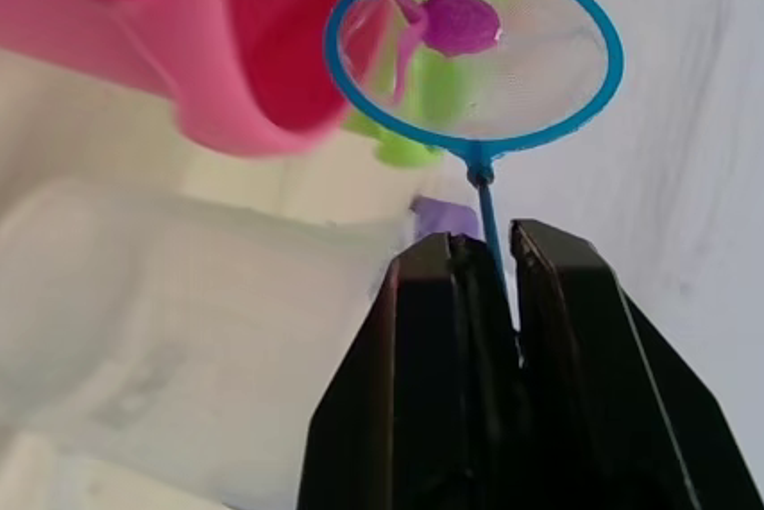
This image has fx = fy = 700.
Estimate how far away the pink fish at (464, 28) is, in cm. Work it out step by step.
Physical size ≈ 2.7 cm
Edges: (402, 34), (500, 26)
Apparent size = sqrt((500 - 402)^2 + (34 - 26)^2) = 98 px
Depth = focal length * physical size / apparent size = 700 * 2.7 / 98 = 19.3 cm
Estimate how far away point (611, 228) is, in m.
0.766
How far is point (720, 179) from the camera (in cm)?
73.9
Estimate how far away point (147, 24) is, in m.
0.126
